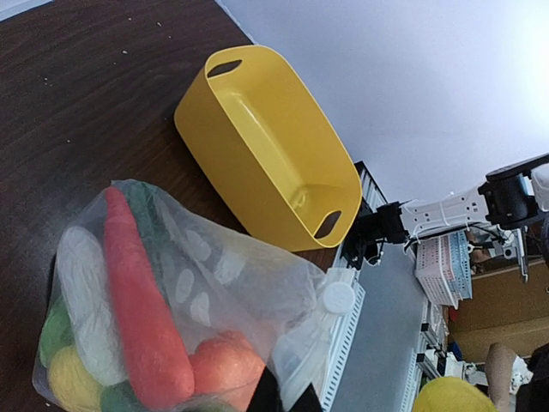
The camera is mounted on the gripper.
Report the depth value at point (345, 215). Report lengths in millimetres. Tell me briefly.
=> Along the camera's viewing axis, point (345, 215) is 462 mm out.
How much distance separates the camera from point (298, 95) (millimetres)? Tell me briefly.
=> The camera is separated from point (298, 95) by 476 mm.
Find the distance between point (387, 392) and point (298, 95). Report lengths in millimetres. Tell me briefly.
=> Between point (387, 392) and point (298, 95), the distance is 706 mm.
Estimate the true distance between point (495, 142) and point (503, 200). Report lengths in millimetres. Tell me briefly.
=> Straight-line distance, point (495, 142) to point (503, 200): 364 mm.
